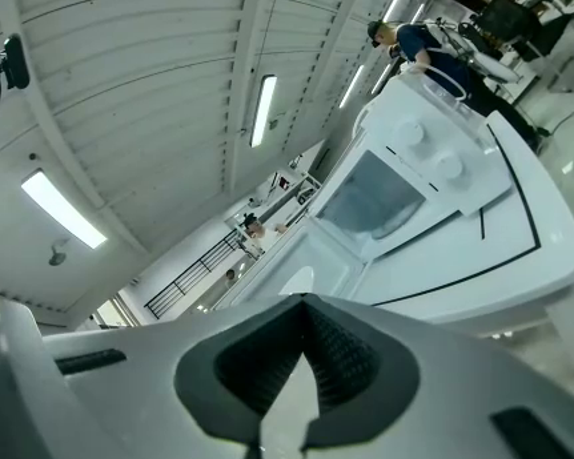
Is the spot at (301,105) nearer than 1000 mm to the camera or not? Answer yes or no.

no

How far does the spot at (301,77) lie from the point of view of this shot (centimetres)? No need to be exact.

It's roughly 284 cm from the lens.

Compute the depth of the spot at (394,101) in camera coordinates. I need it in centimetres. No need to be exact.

Somewhere near 22 cm.

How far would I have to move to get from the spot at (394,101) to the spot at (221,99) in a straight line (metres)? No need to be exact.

Straight line: 2.55 m.

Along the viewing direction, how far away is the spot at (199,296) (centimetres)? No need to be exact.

Close to 521 cm.

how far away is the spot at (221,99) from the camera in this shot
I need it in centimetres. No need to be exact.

It's 210 cm away.

